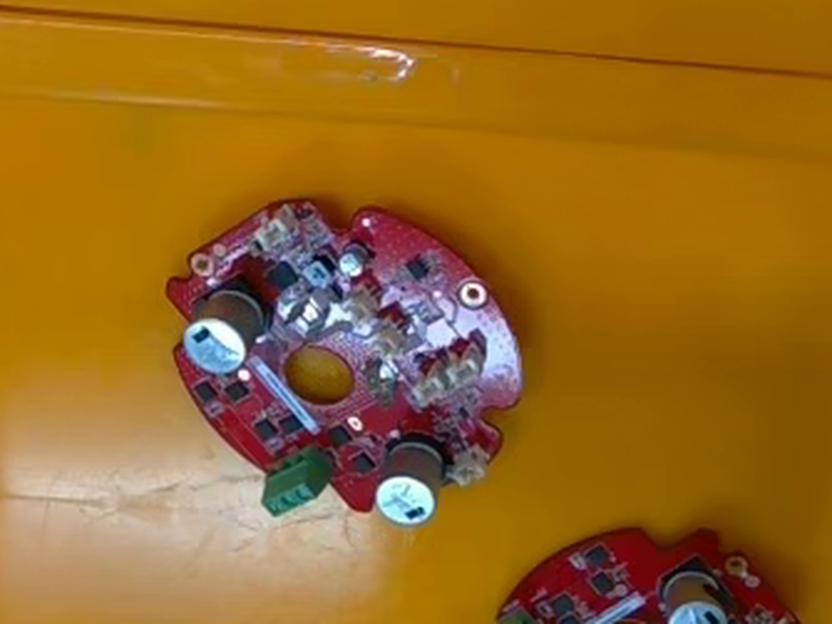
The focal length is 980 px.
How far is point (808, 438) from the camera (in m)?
0.268
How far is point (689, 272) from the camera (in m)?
0.251
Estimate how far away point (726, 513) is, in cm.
27.7
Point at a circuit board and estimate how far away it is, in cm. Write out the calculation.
Pixel: (420, 346)
Opposite edges: (258, 211), (409, 454)
Apparent size = sqrt((409 - 258)^2 + (454 - 211)^2) = 286 px
Actual size ≈ 7.5 cm
Depth = focal length * actual size / apparent size = 980 * 7.5 / 286 = 25.7 cm
